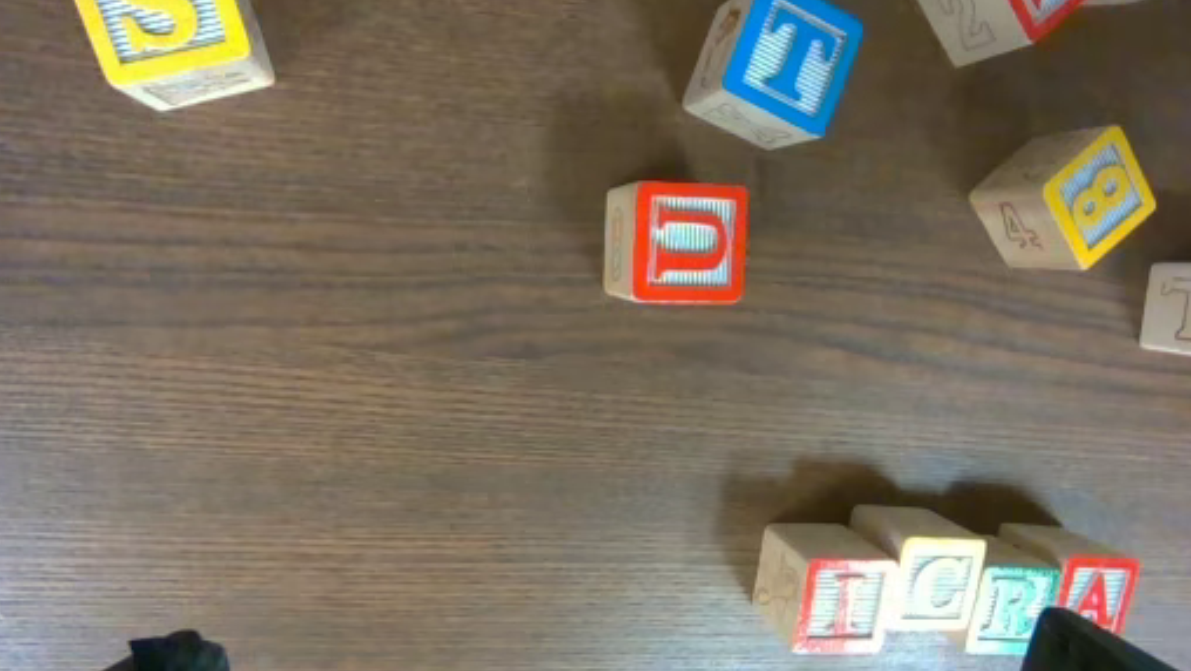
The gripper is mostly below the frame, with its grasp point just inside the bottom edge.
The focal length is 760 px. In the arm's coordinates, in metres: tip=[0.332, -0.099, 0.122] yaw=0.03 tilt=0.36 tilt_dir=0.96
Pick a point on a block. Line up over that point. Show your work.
Block: pixel (779, 50)
Where the gripper would land: (498, 439)
Gap right in the picture ≈ 0.067 m
Gap up in the picture ≈ 0.103 m
Picture right, in the arm's axes = (cos(yaw), sin(yaw)) = (cos(0.03), sin(0.03)) = (1.000, 0.030)
Picture up, in the arm's axes = (-sin(yaw), cos(yaw)) = (-0.030, 1.000)
Move = gap right × picture right + gap up × picture up = 0.067 × (1.000, 0.030) + 0.103 × (-0.030, 1.000) = (0.064, 0.105) m
Target = tip + move = (0.332, -0.099) + (0.064, 0.105) = (0.396, 0.006) m
Length of the move = √(0.064² + 0.105²) = 0.123 m
Lined up before the move (within 0.02 m)? 0.123 ≥ 0.02, so no
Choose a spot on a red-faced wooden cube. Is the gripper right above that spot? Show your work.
Red-faced wooden cube: pixel (676, 224)
Where the gripper would land: (498, 439)
Gap right in the picture ≈ 0.042 m
Gap up in the picture ≈ 0.061 m
Picture right, in the arm's axes = (cos(yaw), sin(yaw)) = (cos(0.03), sin(0.03)) = (1.000, 0.030)
Picture up, in the arm's axes = (-sin(yaw), cos(yaw)) = (-0.030, 1.000)
Move = gap right × picture right + gap up × picture up = 0.042 × (1.000, 0.030) + 0.061 × (-0.030, 1.000) = (0.040, 0.062) m
Target = tip + move = (0.332, -0.099) + (0.040, 0.062) = (0.372, -0.037) m
Length of the move = √(0.040² + 0.062²) = 0.074 m
Lined up (within 0.02 m)? 0.074 ≥ 0.02, so no
